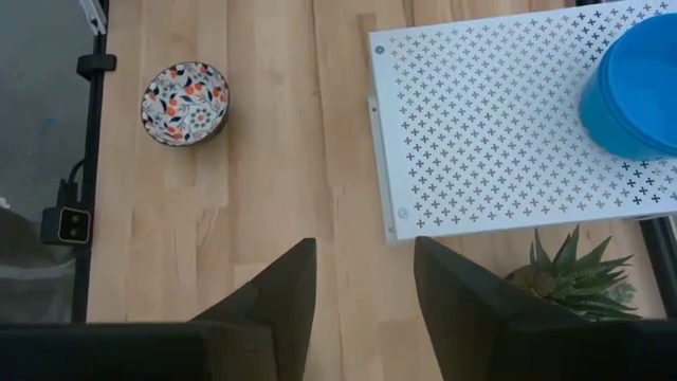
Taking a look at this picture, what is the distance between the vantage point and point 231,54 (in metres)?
0.522

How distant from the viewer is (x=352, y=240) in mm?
448

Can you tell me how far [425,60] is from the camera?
0.347 meters

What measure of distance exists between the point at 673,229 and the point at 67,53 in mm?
893

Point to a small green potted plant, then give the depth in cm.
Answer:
(560,276), 33.8 cm

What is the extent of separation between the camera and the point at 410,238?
30.9cm

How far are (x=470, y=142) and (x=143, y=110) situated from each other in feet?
1.332

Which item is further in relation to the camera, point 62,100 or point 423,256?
point 62,100

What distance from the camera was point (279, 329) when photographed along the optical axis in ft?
0.199

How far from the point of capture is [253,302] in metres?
0.064

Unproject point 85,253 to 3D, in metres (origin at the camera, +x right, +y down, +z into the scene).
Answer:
(-0.345, 0.084, 0.468)

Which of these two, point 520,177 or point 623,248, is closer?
point 520,177

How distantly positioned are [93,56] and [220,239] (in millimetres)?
361

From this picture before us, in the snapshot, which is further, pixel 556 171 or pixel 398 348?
pixel 398 348

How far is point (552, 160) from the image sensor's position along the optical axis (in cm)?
31.8

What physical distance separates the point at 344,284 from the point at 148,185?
1.010 ft

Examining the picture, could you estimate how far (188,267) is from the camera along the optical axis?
1.494 feet

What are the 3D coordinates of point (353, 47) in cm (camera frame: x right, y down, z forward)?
(2.8, -21.7, 50.9)
